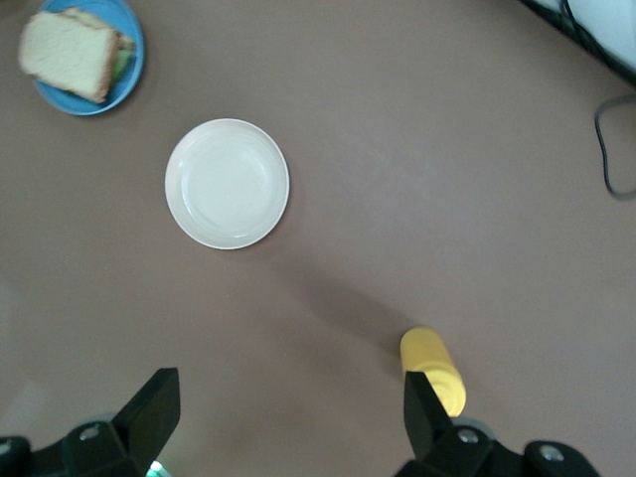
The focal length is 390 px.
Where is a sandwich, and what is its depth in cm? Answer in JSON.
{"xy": [64, 54], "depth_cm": 58.9}
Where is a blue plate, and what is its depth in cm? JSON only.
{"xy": [94, 107], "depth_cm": 62.4}
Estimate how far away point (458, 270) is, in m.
0.567
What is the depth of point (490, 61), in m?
0.545
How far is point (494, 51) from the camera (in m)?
0.543
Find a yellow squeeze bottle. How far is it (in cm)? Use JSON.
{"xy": [432, 367], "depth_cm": 42.6}
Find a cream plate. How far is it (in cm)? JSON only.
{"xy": [228, 183], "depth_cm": 60.6}
